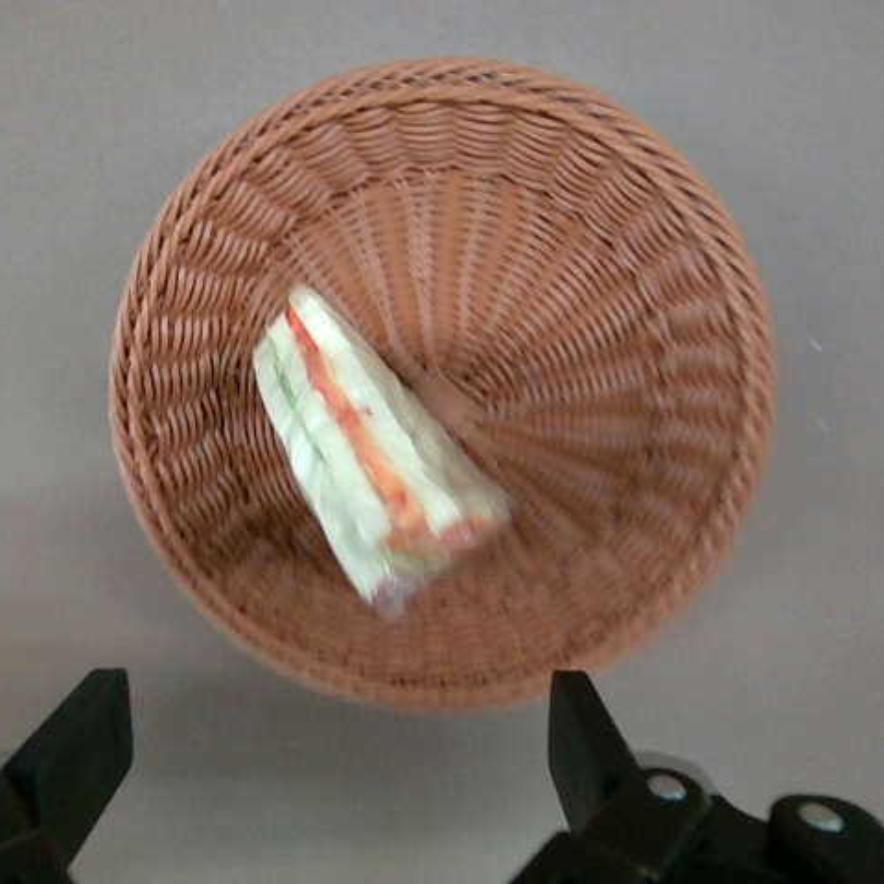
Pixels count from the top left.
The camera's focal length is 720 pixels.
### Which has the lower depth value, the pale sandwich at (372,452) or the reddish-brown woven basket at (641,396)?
The pale sandwich.

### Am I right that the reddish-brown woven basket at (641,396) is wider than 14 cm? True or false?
True.

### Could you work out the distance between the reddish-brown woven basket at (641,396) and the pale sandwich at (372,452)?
15.5 cm.

